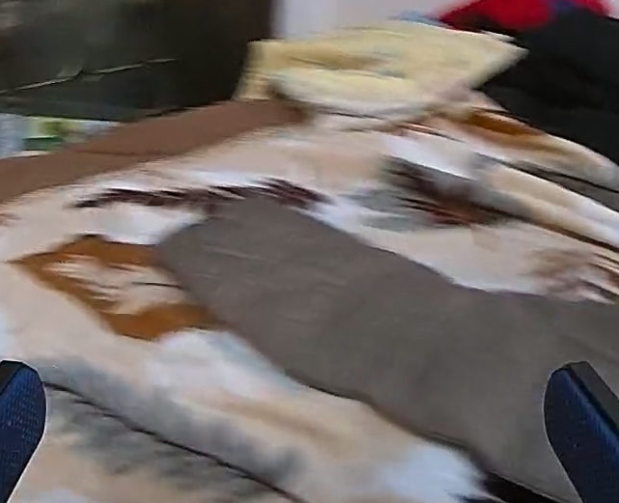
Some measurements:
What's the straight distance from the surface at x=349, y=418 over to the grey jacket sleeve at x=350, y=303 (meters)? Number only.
0.094
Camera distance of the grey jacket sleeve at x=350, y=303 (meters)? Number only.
0.391
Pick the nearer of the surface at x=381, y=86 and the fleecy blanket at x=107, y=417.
fleecy blanket at x=107, y=417
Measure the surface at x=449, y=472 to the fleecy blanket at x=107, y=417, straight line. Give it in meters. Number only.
0.184
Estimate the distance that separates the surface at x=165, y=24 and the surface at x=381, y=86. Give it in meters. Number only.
0.479
